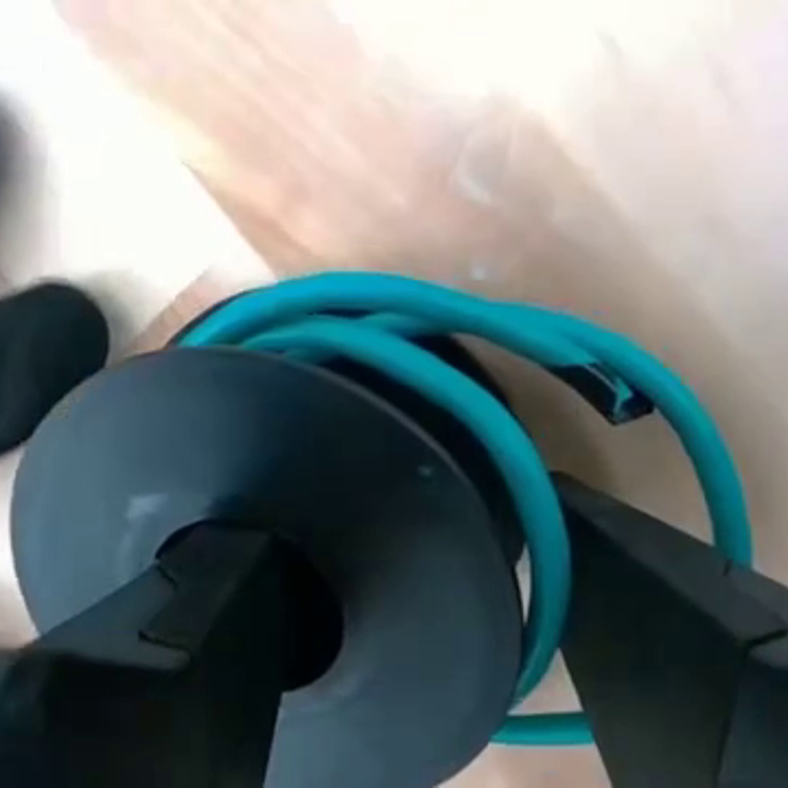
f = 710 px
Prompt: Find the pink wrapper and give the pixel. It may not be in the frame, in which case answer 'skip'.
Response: skip

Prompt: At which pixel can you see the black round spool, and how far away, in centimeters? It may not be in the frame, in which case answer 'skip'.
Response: (272,515), 8.2 cm

